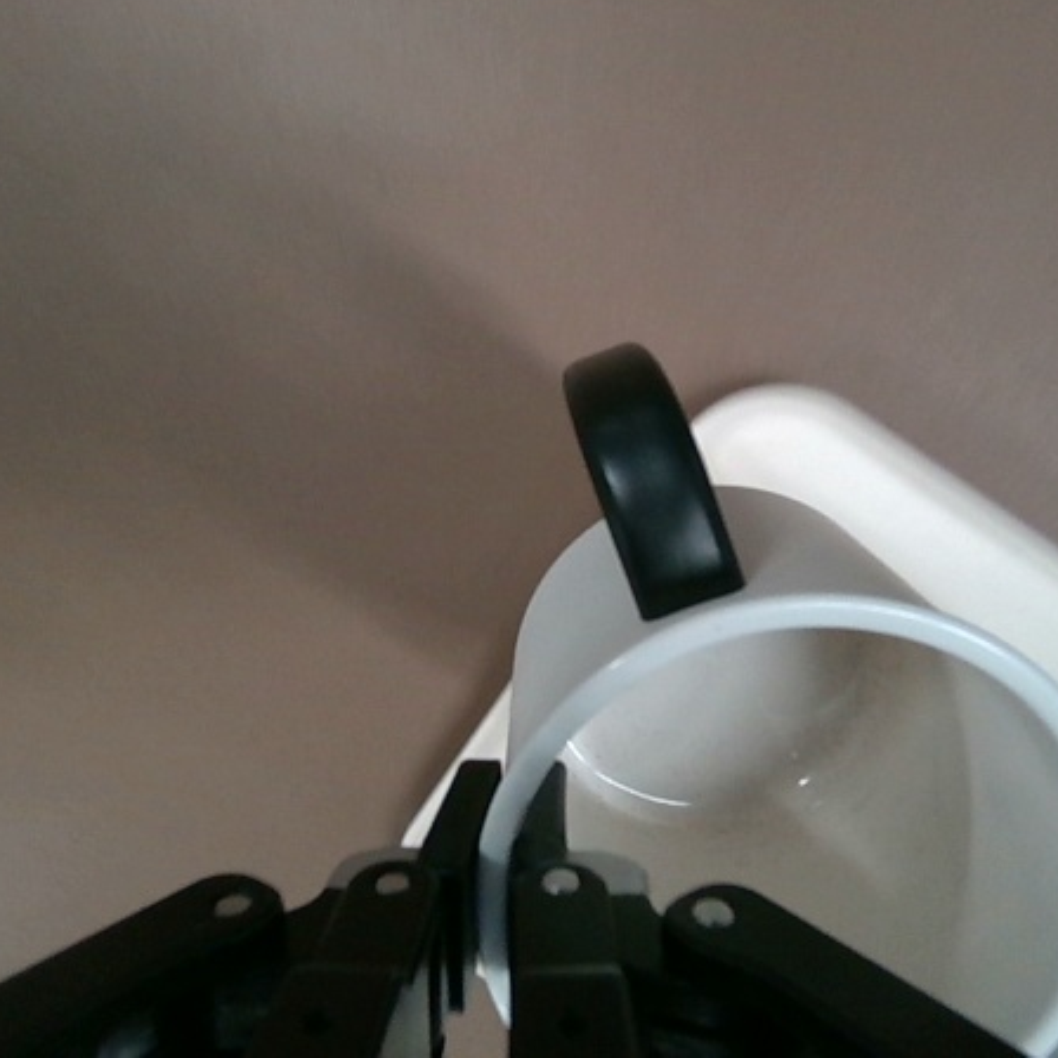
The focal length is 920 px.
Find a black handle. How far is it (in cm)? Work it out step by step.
Pixel: (648, 480)
Edge pixels: (605, 350), (694, 604)
Apparent span = √((694 - 605)² + (604 - 350)²) = 269 px
True span ≈ 3.8 cm
Depth = focal length · true span / apparent span = 920 · 3.8 / 269 = 13.0 cm
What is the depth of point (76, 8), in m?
0.26
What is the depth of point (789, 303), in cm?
25.9
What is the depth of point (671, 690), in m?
0.21
